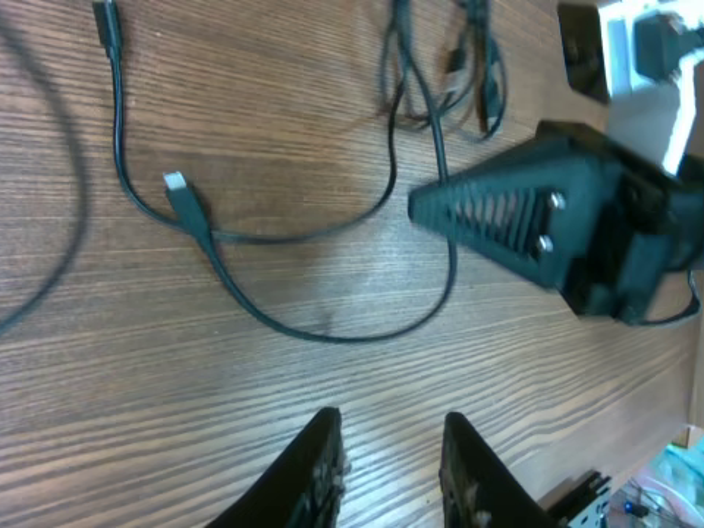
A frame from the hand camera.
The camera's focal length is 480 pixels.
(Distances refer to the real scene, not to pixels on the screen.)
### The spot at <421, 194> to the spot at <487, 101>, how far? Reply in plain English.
I get 19 cm.

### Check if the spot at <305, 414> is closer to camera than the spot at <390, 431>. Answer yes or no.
Yes

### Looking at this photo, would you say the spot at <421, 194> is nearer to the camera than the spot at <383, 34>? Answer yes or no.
Yes

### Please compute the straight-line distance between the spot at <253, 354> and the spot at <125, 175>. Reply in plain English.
Estimated: 11 cm.

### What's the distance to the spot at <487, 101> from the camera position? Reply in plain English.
Somewhere near 36 cm.

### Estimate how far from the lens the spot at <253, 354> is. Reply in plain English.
About 26 cm.

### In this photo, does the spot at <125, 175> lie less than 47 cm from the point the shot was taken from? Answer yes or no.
Yes

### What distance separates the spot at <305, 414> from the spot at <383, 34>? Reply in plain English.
My estimate is 24 cm.

